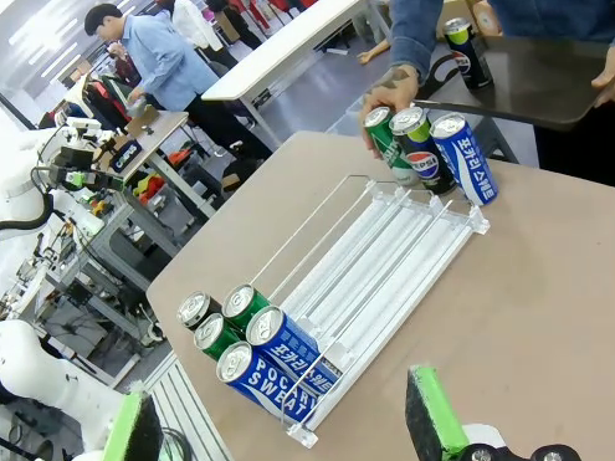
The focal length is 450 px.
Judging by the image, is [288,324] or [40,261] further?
[40,261]

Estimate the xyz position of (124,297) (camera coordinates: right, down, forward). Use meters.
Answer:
(-1.288, 0.456, 2.976)

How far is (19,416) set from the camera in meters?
2.608

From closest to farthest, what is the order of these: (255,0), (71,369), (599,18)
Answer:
(599,18) < (71,369) < (255,0)

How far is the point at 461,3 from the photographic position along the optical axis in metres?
2.701

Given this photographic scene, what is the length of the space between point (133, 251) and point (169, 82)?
1.199 metres

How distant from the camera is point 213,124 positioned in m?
2.496

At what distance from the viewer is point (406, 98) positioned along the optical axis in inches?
28.15

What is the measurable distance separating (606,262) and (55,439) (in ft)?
11.282

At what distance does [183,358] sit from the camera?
80.3 centimetres

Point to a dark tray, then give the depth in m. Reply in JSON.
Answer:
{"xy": [538, 77], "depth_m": 0.686}

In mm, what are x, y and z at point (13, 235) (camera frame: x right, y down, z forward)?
(-639, -1, 836)

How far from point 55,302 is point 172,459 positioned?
2940 mm

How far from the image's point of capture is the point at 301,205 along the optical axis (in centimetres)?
92.6

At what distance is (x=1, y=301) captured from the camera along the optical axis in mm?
2164

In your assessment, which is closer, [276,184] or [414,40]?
[414,40]

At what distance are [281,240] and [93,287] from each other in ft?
8.454

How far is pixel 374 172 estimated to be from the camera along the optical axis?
851 millimetres
